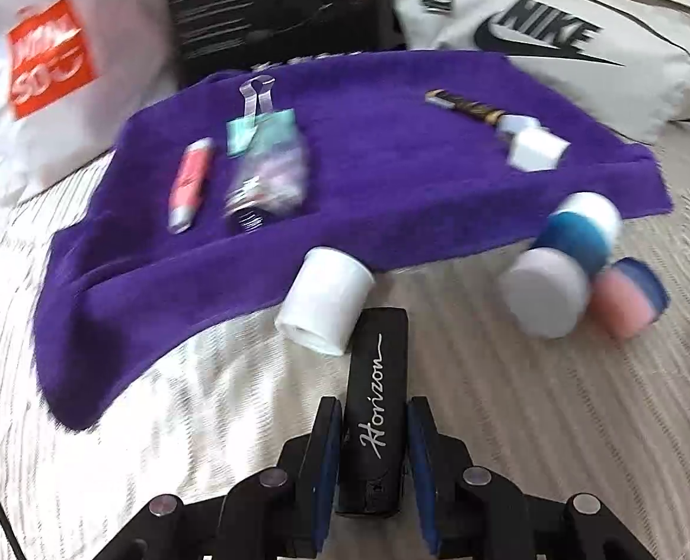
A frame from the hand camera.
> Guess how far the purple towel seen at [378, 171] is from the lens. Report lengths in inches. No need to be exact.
8 inches
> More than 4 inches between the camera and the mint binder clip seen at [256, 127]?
Yes
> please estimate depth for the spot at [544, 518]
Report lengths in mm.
58 millimetres
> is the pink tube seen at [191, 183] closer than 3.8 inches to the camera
No
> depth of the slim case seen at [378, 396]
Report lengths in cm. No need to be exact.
12 centimetres
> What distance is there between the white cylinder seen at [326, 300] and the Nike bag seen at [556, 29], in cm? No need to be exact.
33 centimetres
